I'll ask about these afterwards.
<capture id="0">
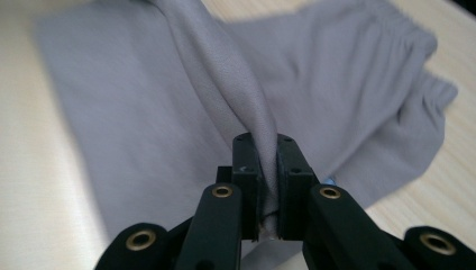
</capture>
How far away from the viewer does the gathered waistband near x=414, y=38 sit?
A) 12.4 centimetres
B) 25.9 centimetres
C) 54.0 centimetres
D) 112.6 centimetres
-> B
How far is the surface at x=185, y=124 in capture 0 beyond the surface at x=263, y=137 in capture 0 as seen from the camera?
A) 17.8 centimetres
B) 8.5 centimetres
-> B
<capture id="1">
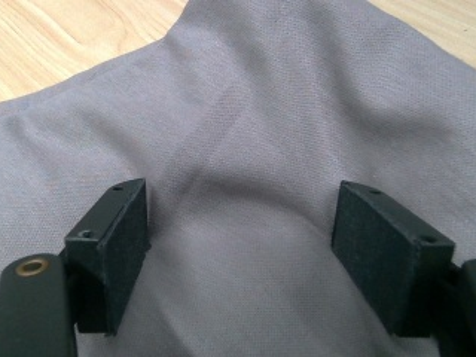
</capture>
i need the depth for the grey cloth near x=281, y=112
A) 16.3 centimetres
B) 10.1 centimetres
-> B
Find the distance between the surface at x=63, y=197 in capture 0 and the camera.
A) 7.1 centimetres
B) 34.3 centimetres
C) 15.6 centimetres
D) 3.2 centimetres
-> C
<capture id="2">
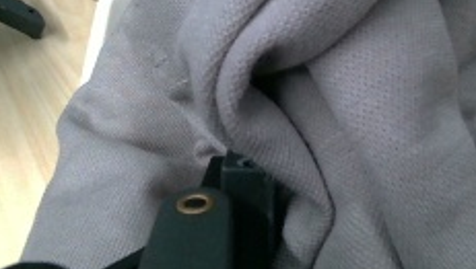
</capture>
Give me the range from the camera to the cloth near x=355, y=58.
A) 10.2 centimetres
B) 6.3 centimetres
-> B
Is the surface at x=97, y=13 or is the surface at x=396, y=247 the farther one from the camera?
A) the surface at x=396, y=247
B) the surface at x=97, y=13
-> B
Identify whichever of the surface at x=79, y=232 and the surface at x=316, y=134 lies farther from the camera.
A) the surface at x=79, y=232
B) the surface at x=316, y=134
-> A
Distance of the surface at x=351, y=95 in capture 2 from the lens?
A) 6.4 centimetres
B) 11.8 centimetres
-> A
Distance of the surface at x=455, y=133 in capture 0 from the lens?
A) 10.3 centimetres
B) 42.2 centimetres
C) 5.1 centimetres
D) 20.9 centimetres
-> D
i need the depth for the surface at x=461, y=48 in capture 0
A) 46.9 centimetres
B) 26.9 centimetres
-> B
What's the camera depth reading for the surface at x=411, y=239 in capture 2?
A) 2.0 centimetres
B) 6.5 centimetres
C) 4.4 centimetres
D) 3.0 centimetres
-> B
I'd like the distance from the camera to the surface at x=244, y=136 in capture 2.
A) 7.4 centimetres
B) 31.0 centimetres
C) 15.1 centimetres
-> A
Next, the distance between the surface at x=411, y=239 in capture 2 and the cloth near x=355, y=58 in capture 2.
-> 2.8 centimetres.
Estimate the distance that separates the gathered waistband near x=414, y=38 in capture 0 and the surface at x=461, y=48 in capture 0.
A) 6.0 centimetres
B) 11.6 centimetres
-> A
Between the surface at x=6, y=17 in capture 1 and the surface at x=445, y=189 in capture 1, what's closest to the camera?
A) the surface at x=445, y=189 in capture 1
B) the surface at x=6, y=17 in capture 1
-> A
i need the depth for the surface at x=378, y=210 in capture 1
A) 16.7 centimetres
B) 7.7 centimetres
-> B
